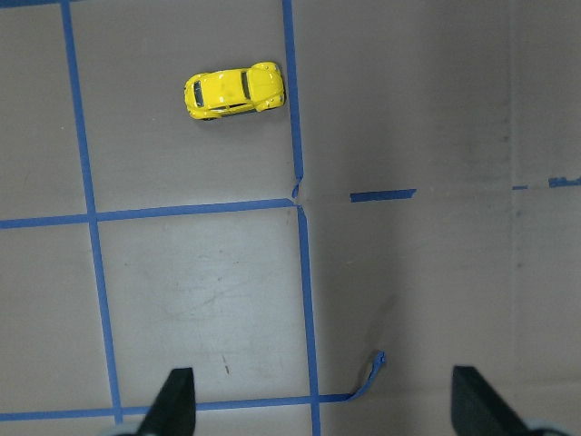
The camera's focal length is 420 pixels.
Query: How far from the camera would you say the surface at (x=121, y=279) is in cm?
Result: 49.3
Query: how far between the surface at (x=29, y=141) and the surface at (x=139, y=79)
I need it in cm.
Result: 14.5
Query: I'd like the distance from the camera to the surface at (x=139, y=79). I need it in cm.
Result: 46.7
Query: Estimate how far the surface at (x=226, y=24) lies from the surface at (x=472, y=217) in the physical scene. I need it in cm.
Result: 34.9
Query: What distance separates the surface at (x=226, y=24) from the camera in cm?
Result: 46.0
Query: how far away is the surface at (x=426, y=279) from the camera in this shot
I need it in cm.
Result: 48.8
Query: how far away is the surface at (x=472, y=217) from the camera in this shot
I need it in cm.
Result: 47.9
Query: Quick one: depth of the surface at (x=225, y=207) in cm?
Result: 48.2
